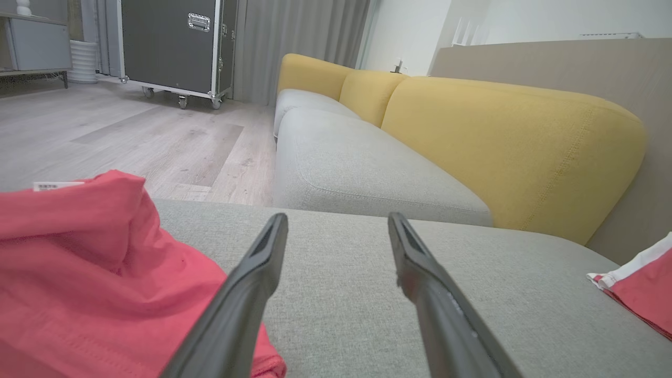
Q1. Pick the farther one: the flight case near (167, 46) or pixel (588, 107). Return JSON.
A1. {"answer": "flight case near (167, 46)"}

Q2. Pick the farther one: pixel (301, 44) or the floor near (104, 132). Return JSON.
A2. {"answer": "pixel (301, 44)"}

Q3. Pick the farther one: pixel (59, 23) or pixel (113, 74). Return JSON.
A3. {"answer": "pixel (113, 74)"}

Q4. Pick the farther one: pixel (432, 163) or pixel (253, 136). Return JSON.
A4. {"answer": "pixel (253, 136)"}

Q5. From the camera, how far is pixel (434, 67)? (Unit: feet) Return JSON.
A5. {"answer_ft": 5.5}

